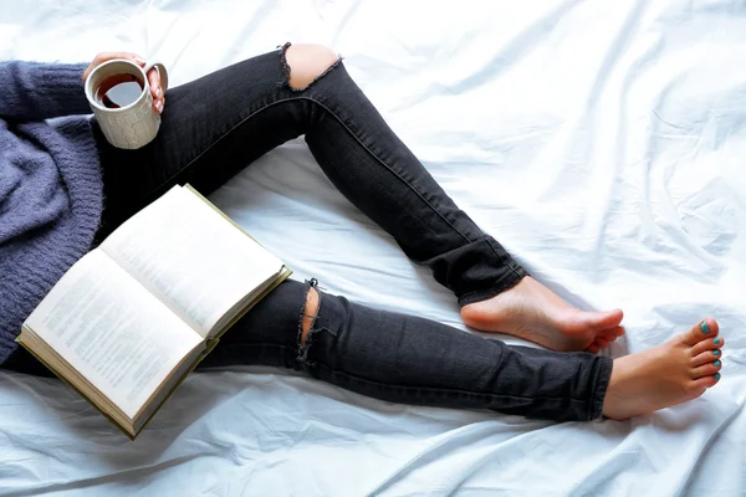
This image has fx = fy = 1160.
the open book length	1.0 feet
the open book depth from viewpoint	4.9 feet
